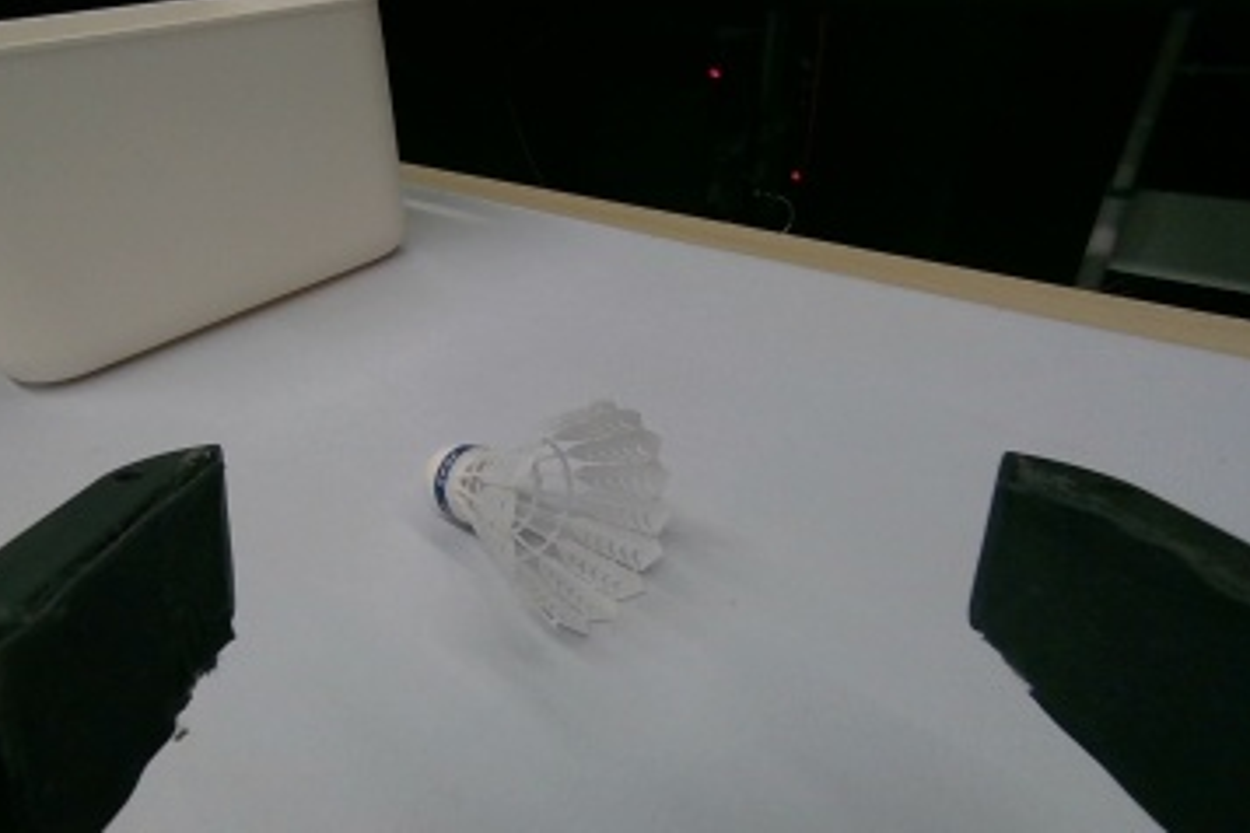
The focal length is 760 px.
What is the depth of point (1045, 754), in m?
0.177
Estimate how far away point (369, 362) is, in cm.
36.9
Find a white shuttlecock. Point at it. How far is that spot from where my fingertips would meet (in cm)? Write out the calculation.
Where the fingertips would meet: at (584, 456), depth ≈ 11.2 cm
White shuttlecock: at (505, 491), depth ≈ 20.7 cm
Ahead = object depth - fingertip depth = 20.7 - 11.2 = 9.5 cm
Right of the fingertips ≈ -1.4 cm
Down from the fingertips ≈ 1.5 cm
Straight-line distance = √(ahead² + right² + down²) = √(9.5² + (-1.4)² + 1.5²) = 9.7 cm
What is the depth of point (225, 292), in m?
0.405
